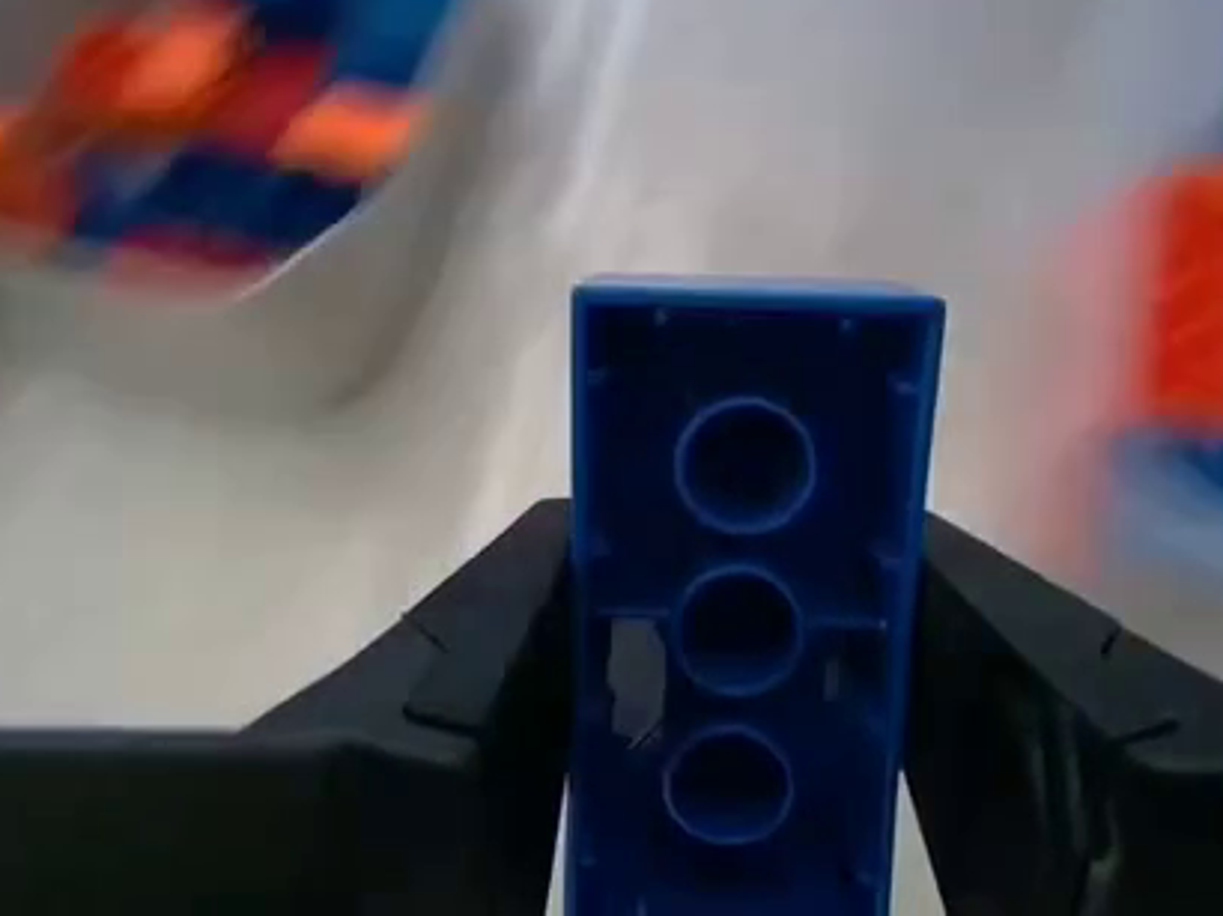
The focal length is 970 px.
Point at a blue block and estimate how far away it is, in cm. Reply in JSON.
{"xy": [756, 383], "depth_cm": 8.2}
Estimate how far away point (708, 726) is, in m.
0.084
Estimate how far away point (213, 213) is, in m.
0.276
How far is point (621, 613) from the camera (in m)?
0.084
